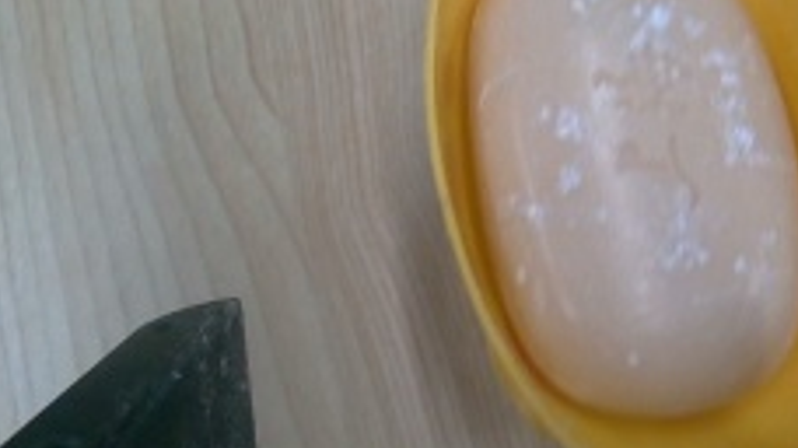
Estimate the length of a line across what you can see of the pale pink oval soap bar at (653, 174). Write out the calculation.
Actual size ≈ 5.4 cm
Opposite edges: (484, 202), (792, 151)
Apparent size = √((792 - 484)² + (202 - 151)²) = 312 px
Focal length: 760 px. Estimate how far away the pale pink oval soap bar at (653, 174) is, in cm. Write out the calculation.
Depth = focal length × actual size / apparent size = 760 × 5.4 / 312 = 13.2 cm
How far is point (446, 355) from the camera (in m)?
0.168
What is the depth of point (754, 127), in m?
0.131
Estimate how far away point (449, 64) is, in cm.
13.8
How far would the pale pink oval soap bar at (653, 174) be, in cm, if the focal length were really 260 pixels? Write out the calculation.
Depth = focal length × actual size / apparent size = 260 × 5.4 / 312 = 4.5 cm
